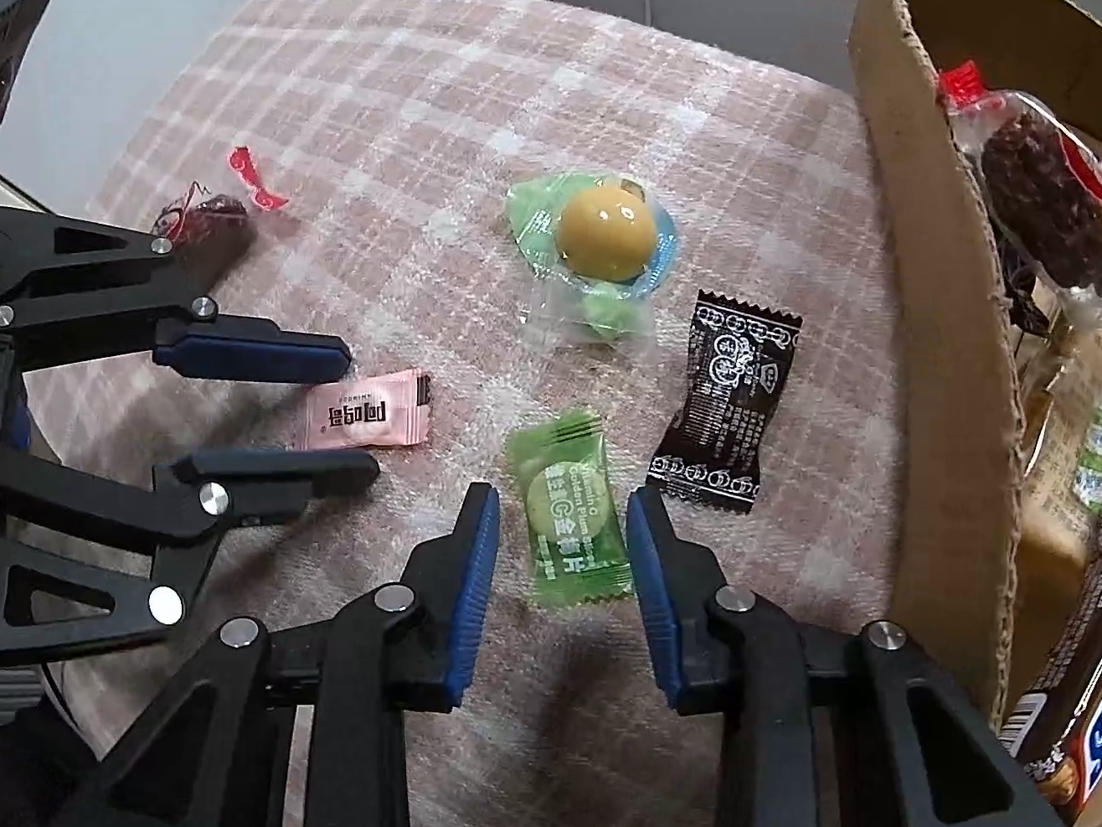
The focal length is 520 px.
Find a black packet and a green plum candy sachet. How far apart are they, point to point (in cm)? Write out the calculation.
Black packet: at (742, 345), depth ≈ 12.2 cm
Green plum candy sachet: at (560, 470), depth ≈ 12.4 cm
Difference across the image ≈ 5.4 cm
Depth difference = 12.4 - 12.2 = 0.2 cm
Straight-line distance = √(difference across the image² + depth difference²) = √(5.4² + 0.2²) = 5.4 cm
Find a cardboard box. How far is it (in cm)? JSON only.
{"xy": [970, 591], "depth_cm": 6.1}
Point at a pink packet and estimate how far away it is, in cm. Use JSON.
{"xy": [388, 410], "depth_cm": 14.2}
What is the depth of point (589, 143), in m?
0.160
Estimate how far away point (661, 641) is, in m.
0.075
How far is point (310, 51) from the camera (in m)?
0.214
